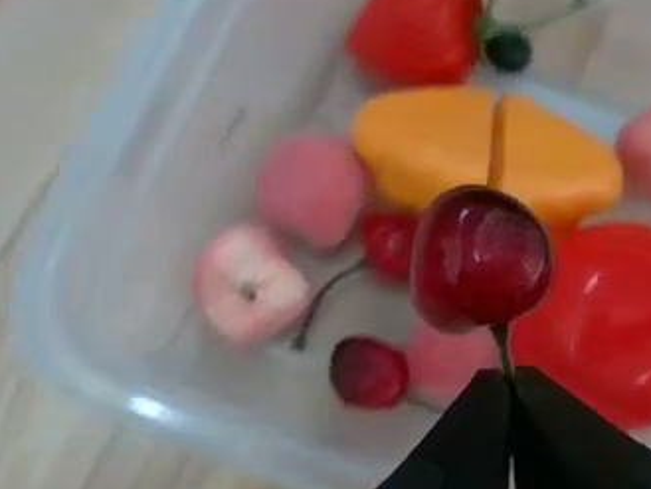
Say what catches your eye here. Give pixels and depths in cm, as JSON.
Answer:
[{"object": "strawberry", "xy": [414, 22], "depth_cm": 18.3}, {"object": "dark red cherry", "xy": [481, 262], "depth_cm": 9.1}]

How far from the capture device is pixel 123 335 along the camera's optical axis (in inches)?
7.70

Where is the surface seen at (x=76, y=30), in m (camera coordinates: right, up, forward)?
(-0.076, 0.067, 0.222)

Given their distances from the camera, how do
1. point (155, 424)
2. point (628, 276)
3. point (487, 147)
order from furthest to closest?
point (155, 424) → point (487, 147) → point (628, 276)

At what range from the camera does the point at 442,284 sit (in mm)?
94

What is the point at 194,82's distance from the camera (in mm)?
217

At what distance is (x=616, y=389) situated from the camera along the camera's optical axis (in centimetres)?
13.6

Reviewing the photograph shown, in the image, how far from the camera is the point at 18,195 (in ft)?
0.683

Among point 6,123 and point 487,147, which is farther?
point 6,123

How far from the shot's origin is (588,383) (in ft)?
0.459

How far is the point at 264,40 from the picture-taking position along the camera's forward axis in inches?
8.66

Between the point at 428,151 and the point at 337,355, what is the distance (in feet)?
0.200

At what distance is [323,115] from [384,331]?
72mm

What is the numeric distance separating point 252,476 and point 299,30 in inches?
5.56

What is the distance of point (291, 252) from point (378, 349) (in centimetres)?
3.7

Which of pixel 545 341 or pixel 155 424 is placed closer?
pixel 545 341

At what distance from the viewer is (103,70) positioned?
0.717 ft

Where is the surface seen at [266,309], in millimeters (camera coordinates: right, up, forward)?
(-15, -17, 170)
